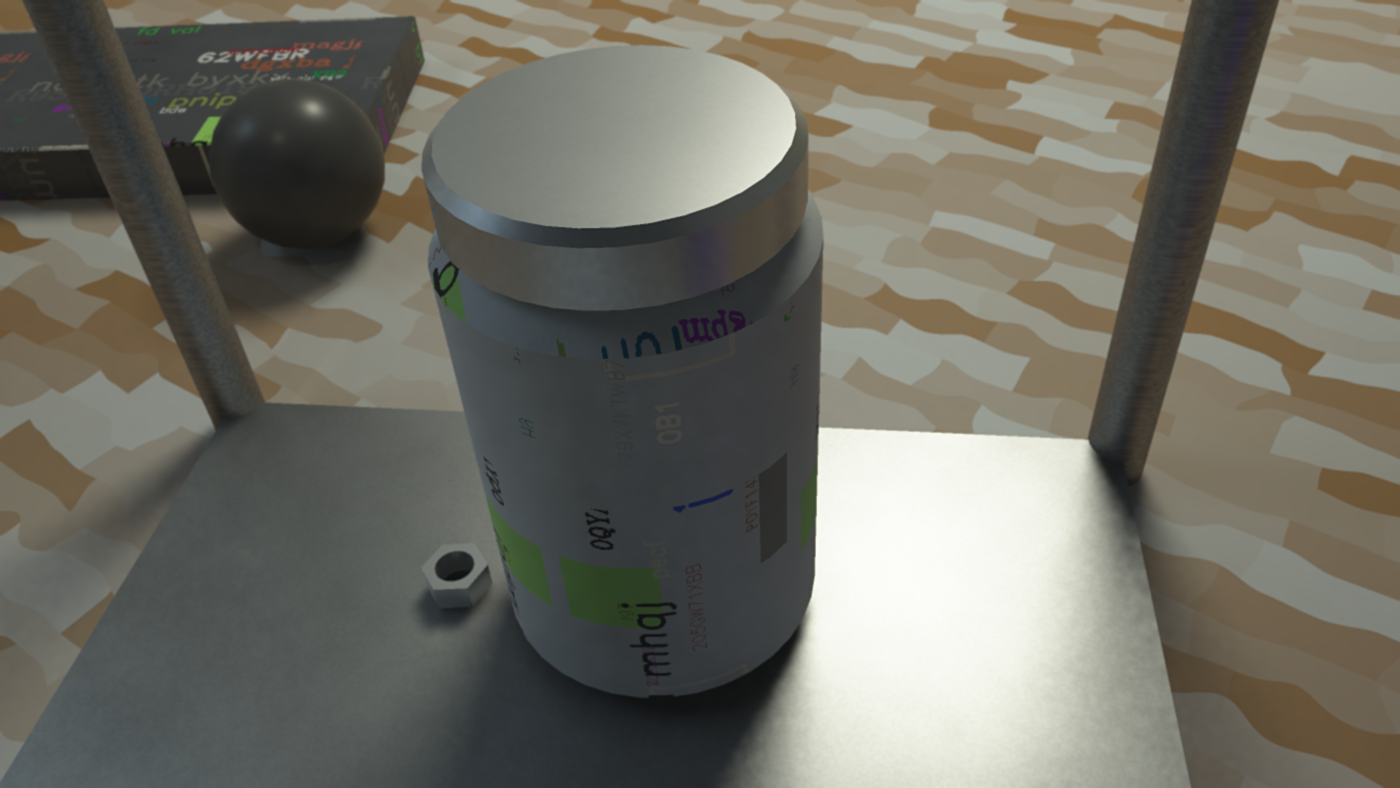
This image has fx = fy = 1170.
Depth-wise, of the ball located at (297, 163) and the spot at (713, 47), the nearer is the ball located at (297, 163).
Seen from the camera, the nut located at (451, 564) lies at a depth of 26.4 cm.
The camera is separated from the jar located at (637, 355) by 17.3 cm.
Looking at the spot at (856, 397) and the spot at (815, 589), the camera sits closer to the spot at (815, 589).
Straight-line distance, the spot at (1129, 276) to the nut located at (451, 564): 16.2 cm.
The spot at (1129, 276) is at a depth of 25.3 cm.
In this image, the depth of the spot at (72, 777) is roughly 23.1 cm.
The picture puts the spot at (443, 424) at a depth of 30.3 cm.
